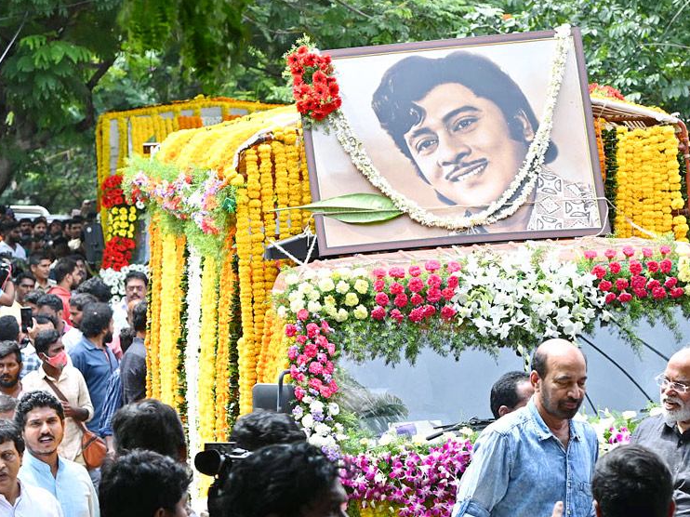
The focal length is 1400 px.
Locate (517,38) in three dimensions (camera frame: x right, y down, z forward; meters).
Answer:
(1.08, -1.38, 8.85)

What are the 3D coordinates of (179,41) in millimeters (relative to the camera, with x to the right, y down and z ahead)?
(-342, -450, 2901)

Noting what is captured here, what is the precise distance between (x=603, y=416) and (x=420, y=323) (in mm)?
1009

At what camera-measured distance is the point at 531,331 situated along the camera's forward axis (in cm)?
708

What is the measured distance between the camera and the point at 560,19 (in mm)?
17177

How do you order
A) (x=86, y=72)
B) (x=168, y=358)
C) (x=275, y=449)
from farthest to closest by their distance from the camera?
(x=86, y=72) > (x=168, y=358) > (x=275, y=449)

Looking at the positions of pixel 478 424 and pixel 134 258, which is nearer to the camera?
pixel 478 424

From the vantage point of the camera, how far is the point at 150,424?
5279mm

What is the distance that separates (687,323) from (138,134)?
51.7 feet

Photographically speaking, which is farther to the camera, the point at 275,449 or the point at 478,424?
the point at 478,424

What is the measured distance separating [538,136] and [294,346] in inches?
98.3

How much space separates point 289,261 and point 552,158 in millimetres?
1720

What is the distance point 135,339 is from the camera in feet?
40.2

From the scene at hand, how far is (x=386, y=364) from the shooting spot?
7012mm

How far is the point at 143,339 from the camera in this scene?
40.0ft

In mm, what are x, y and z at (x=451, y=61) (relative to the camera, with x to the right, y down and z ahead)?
(660, -1220, 8737)

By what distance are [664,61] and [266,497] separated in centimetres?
1390

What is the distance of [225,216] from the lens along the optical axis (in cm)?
891

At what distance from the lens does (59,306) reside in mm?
12630

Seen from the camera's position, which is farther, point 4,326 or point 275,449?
point 4,326

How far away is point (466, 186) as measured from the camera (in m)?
8.46

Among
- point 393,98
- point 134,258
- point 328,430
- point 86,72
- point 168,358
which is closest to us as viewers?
point 328,430

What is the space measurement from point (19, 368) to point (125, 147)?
12.9m
